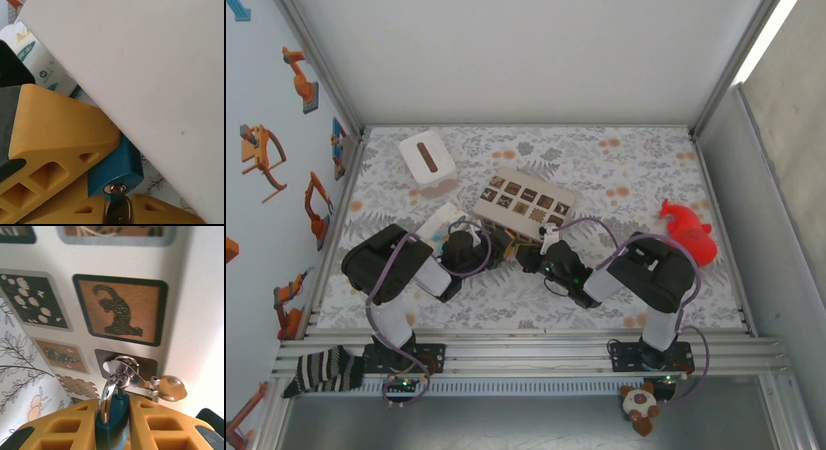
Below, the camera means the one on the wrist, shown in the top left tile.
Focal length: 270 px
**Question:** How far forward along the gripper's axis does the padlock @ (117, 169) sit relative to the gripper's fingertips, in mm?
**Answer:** 8 millimetres

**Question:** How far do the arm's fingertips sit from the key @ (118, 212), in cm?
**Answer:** 0.2 centimetres

